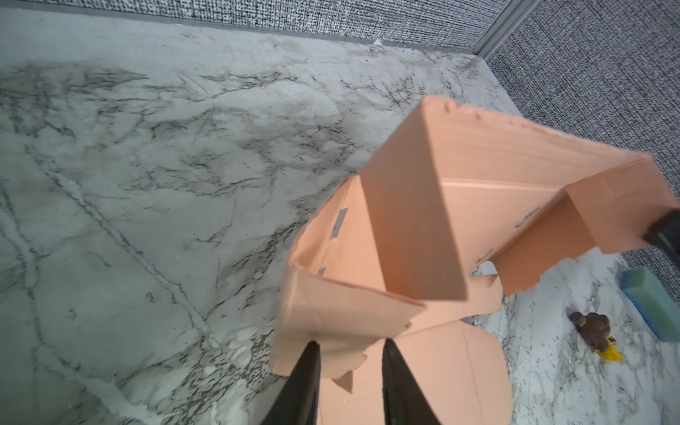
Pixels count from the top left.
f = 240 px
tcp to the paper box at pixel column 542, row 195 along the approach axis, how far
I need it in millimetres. 75 millimetres.
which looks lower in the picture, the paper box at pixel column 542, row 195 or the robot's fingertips The robot's fingertips.
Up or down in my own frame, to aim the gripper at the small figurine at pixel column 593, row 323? Down.
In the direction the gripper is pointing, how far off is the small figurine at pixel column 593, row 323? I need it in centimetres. 15.3 centimetres.
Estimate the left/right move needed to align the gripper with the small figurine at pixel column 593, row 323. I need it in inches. Right by 12.6 inches.
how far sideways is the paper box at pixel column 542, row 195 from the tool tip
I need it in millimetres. Right by 121 millimetres.
